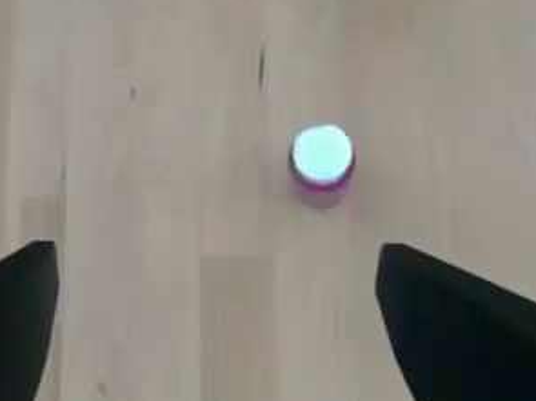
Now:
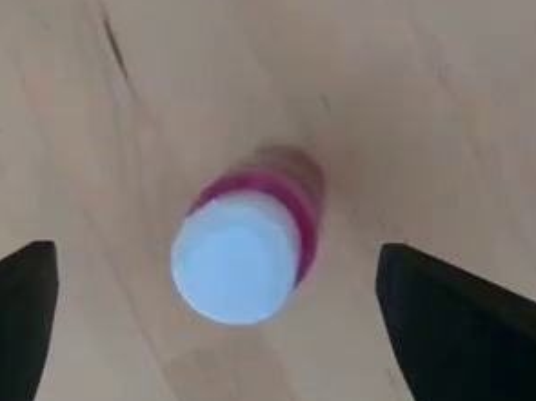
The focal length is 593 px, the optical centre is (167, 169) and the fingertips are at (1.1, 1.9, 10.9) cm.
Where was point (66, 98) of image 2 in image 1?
[219, 83]
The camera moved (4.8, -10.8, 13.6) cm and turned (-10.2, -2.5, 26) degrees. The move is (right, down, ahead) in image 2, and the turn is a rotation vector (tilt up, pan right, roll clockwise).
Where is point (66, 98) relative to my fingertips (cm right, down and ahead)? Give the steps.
Match in image 1: (219, 83)
Lens distortion: small
Without the rotation = (219, 83) rotated by (10.2, 2.5, -26) degrees = (178, -47)
Shift in y = -47 - 98 = -145 px
Pixels from centre = -47 - 169 = -216 px
Depth = (focal length · move down - pixels from centre · move ahead) / shift = (593 · (-10.8) - (-216) · 13.6) / (-145) = (-6404.4 - (-2937.6)) / (-145) = -3466.8 / (-145) = 23.9 cm
Right of the camera = (x - centre x) · depth / focal length = (66 - 167) · 23.9 / 593 = -4.1 cm
Down from the camera = (y - centre y) · depth / focal length = (98 - 169) · 23.9 / 593 = -2.9 cm
From the fingertips = (right, down, depth) - fingertips = (-4.1, -2.9, 23.9) - (1.1, 1.9, 10.9) = (-5.2, -4.8, 13.0) cm
Between the fingers? no
